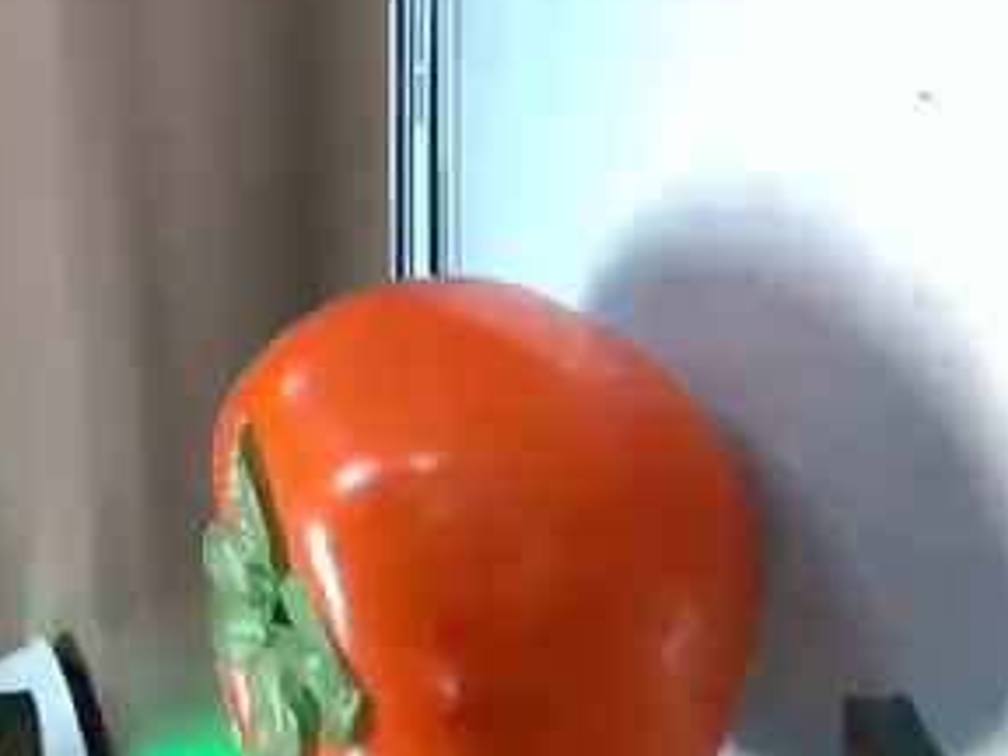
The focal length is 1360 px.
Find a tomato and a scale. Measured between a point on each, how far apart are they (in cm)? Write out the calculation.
Tomato: pixel (484, 593), depth ≈ 16.2 cm
Scale: pixel (869, 194), depth ≈ 17.2 cm
Offset in the image plane ≈ 6.8 cm
Depth offset = 17.2 - 16.2 = 1.0 cm
Straight-line distance = √(offset in the image plane² + depth offset²) = √(6.8² + 1.0²) = 6.9 cm
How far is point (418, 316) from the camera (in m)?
0.185
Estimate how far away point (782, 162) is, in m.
0.184
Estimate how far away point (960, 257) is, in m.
0.162
